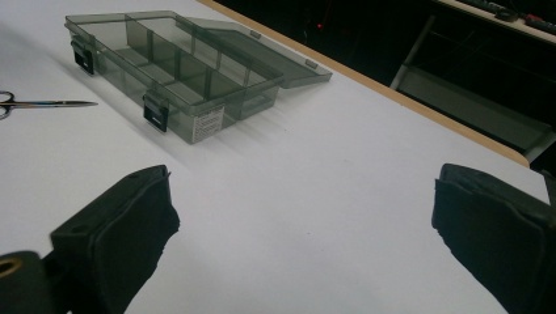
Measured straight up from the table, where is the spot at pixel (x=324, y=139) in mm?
Approximately 0 mm.
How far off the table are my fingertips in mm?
Approximately 97 mm.
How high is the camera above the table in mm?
Approximately 170 mm.
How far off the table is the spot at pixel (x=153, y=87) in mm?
Approximately 35 mm.
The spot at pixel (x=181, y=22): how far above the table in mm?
Approximately 34 mm.
